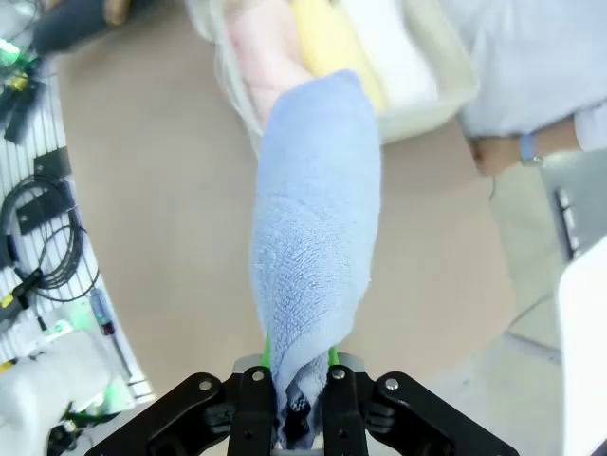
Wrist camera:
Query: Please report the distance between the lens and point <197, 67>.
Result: The camera is 45.5cm from point <197, 67>.
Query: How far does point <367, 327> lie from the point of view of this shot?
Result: Around 48.0cm.
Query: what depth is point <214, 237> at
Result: About 45.8cm.
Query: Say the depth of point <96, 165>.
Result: I'd say 44.0cm.
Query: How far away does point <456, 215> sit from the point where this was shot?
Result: 49.6cm.
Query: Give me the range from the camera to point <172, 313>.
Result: It's about 45.0cm away.
